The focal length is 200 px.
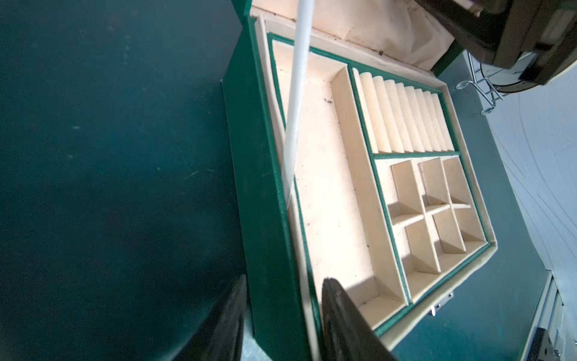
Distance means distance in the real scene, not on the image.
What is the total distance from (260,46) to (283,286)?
10.8 centimetres

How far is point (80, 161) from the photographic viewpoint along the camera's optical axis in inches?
4.02

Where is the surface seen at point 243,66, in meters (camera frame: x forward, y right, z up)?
(0.113, -0.024, 0.057)

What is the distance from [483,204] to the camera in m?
0.20

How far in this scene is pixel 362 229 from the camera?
0.448 ft

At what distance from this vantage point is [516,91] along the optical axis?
0.39 meters

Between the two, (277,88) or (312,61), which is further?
(312,61)

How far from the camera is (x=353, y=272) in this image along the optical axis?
4.95 inches

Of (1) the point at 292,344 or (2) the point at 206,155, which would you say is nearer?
(1) the point at 292,344

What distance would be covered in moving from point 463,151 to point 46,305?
0.32 m

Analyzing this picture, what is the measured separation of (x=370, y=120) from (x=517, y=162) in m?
0.60

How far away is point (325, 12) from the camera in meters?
0.14

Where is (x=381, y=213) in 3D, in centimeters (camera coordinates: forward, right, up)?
(12.7, 6.1, -2.2)

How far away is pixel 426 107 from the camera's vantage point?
0.20 m

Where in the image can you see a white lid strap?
(296, 94)

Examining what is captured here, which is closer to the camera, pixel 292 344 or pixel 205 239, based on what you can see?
pixel 292 344

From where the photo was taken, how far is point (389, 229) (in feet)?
0.42
